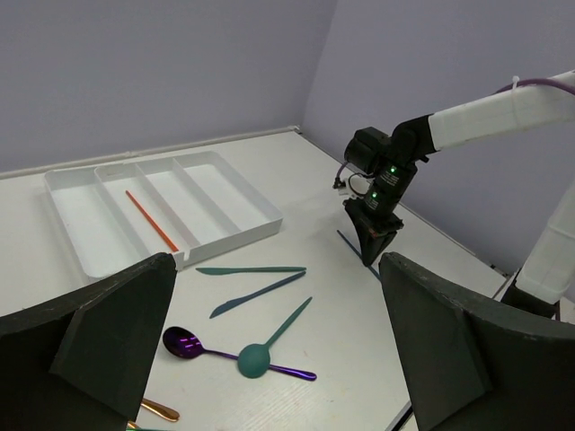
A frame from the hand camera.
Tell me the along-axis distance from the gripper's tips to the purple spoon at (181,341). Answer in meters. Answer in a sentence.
Projected onto the approach axis, the distance from the fingertips to the purple spoon at (181,341) comes to 0.078 meters.
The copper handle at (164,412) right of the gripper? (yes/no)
no
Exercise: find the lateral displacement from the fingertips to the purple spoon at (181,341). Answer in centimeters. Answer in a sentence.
Measured left/right from the fingertips, the purple spoon at (181,341) sits 13.1 centimeters to the left.
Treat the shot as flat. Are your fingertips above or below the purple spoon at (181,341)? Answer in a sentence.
The fingertips appear above the purple spoon at (181,341) in the shot.
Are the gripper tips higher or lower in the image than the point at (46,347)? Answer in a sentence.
The gripper tips are higher in the image.
